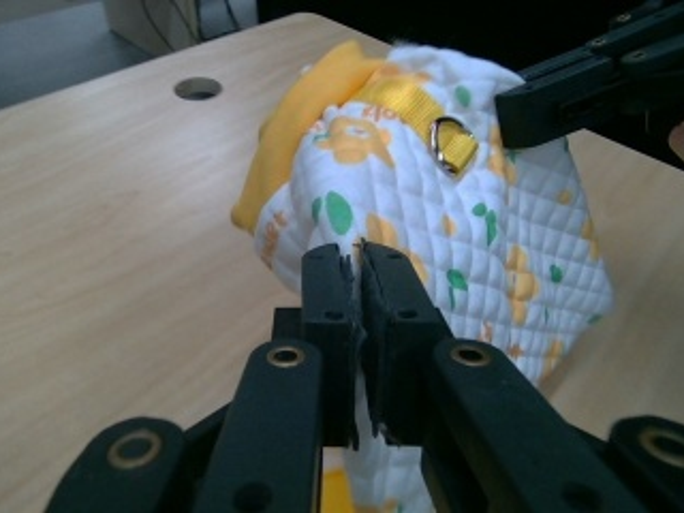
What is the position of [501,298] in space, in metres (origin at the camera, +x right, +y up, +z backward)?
(0.060, -0.016, -0.181)

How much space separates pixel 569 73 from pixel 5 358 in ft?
1.026

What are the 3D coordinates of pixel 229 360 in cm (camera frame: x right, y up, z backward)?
(-6.6, -6.1, -26.7)

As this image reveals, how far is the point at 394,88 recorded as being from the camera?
0.556 feet

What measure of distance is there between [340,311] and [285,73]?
0.483 metres

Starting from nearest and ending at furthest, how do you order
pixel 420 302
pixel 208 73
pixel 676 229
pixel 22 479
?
1. pixel 420 302
2. pixel 22 479
3. pixel 676 229
4. pixel 208 73

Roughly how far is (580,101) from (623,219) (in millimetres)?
255

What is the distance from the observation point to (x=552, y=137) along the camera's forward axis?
0.604 ft

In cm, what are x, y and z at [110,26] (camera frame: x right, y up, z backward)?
(-94.5, 93.7, -180.8)

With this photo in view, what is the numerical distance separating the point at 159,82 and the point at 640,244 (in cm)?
46.4

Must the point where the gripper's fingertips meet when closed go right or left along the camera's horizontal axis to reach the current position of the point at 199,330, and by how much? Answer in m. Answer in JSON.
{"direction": "left", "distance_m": 0.087}

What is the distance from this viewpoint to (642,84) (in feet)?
0.560

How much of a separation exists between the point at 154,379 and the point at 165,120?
0.883 ft

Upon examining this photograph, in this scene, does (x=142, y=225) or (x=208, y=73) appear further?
(x=208, y=73)

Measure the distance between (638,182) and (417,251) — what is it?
37.0 cm

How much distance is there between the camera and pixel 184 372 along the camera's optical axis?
0.258m

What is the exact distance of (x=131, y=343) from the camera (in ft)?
0.874

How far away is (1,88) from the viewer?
1.431 m

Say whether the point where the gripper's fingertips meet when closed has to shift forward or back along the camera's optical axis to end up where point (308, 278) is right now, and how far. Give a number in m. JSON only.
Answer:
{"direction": "back", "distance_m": 0.023}

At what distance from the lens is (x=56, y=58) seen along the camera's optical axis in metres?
1.593

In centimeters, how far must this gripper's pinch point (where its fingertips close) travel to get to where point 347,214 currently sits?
3.2

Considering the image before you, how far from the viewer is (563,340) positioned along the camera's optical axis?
23.6 cm

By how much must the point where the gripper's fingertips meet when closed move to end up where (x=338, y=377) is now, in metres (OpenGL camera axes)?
(-0.001, -0.013, 0.035)

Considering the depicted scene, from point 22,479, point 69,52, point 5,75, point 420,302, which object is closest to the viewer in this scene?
point 420,302

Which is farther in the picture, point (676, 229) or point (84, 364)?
point (676, 229)

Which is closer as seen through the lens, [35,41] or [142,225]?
[142,225]

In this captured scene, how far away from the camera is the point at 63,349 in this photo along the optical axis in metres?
0.258
